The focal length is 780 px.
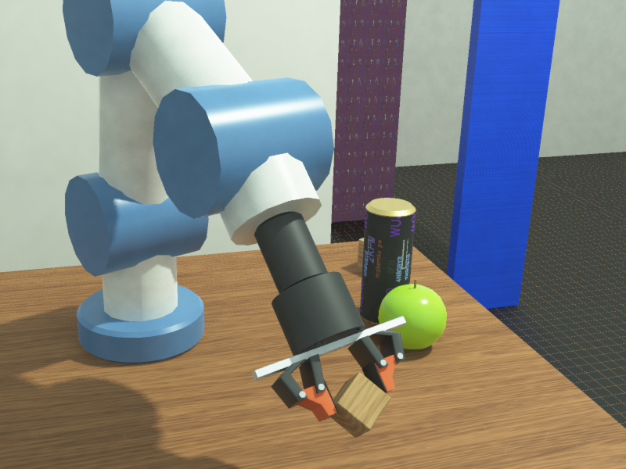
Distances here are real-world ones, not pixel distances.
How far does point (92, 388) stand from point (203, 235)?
0.179 metres

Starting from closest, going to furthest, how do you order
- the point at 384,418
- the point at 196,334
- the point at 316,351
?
the point at 316,351 < the point at 384,418 < the point at 196,334

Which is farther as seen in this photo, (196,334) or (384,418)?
(196,334)

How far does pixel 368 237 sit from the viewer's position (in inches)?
32.76

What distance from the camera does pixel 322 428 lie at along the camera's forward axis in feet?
2.219

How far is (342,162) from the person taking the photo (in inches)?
113.21

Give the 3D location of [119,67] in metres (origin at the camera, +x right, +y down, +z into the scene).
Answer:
(-0.161, -0.139, 0.652)

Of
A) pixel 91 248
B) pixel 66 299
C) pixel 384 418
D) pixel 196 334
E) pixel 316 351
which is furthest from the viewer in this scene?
pixel 66 299

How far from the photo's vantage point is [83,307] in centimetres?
80.3

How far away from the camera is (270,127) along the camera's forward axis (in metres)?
0.580

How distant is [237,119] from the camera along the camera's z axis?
56.7 centimetres

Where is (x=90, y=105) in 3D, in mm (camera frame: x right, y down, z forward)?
(-358, -207, 1262)

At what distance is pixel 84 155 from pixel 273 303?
811mm

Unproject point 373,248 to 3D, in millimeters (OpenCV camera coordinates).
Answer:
(64, 15, 830)

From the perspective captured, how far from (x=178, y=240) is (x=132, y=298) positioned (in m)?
0.073

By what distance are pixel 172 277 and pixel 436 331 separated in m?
0.271

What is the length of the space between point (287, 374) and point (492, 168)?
1.685 meters

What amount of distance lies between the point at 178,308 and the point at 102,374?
0.104m

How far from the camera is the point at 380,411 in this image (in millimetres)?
549

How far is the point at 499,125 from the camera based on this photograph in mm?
2085

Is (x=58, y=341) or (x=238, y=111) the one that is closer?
(x=238, y=111)

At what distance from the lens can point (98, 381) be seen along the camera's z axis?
736mm

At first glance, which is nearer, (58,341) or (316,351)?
(316,351)
